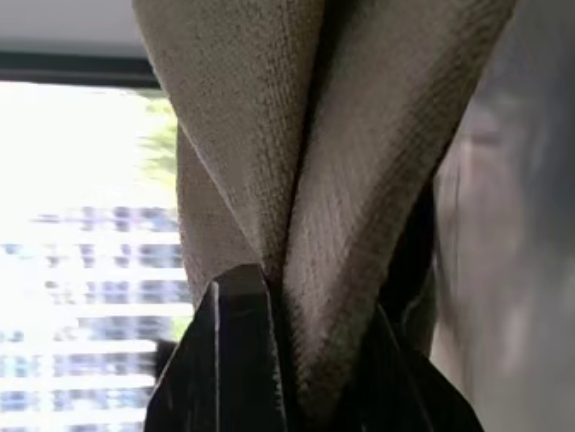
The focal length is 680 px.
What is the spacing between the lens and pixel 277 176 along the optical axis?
0.084 m

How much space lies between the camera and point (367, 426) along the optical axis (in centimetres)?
6.4

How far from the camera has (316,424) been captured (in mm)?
65

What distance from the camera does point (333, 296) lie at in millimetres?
68
